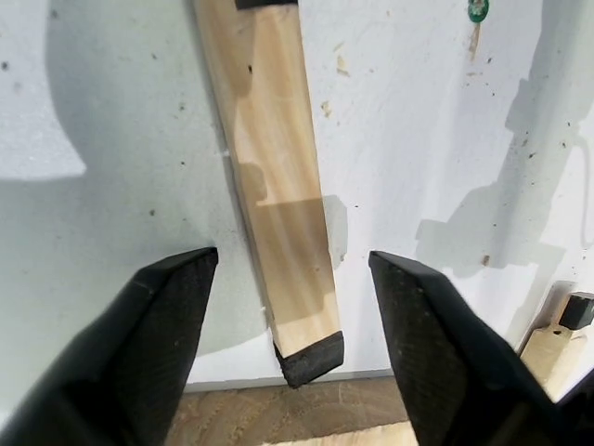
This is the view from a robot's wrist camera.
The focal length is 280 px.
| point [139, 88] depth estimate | 7.9 cm |
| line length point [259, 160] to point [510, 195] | 14.1 cm |
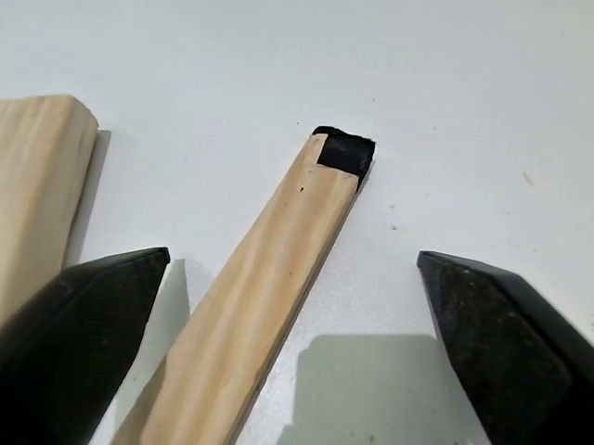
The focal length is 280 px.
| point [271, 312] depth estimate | 8.9 cm |
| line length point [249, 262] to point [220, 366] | 3.3 cm |
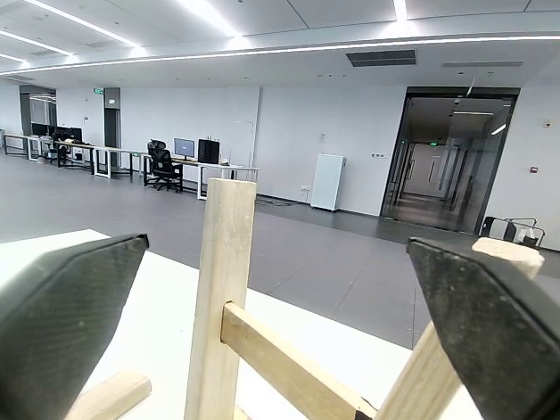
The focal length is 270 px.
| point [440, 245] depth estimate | 7.7 cm |
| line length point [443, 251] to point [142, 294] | 48.2 cm |
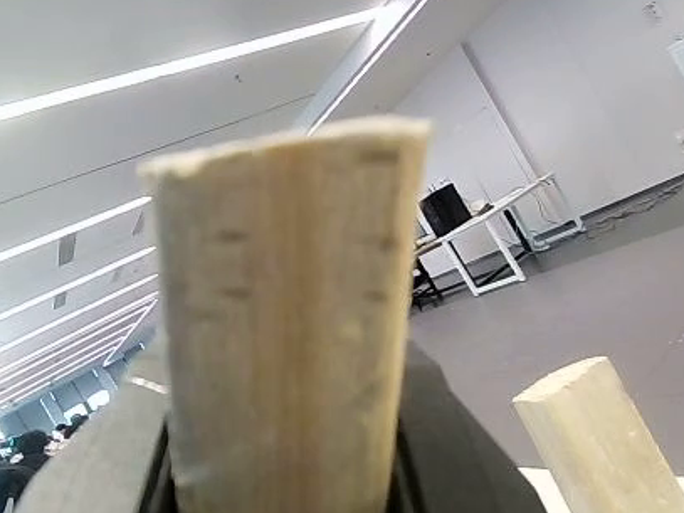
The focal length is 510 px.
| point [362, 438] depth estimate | 5.9 cm |
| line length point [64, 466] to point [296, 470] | 2.9 cm |
